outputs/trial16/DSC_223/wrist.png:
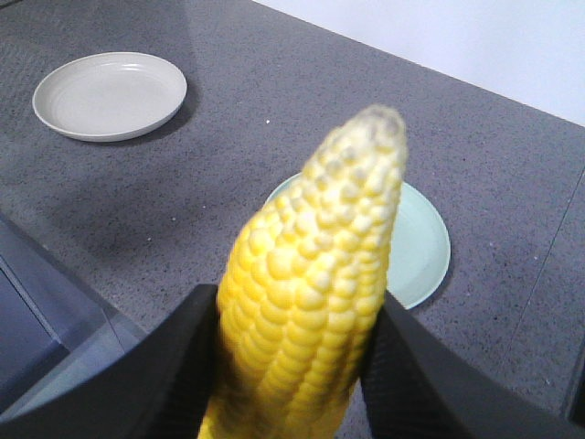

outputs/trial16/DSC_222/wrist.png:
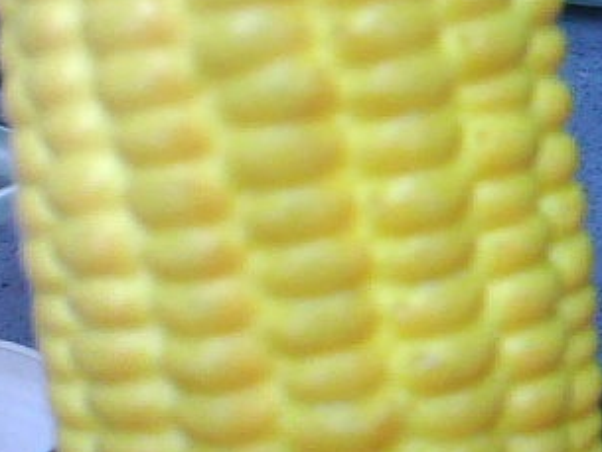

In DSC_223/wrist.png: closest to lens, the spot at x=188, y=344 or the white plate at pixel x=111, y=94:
The spot at x=188, y=344.
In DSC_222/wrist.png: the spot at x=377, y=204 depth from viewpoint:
7.1 centimetres.
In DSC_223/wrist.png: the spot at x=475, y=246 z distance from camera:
49.3 centimetres.
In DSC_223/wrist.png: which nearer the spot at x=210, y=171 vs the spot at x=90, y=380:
The spot at x=90, y=380.
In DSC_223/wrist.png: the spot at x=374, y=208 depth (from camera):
9.0 centimetres.
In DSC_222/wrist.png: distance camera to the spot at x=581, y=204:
8.4 centimetres.
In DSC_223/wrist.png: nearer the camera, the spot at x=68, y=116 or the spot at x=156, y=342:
The spot at x=156, y=342.
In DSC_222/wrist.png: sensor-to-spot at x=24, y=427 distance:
39.1 centimetres.
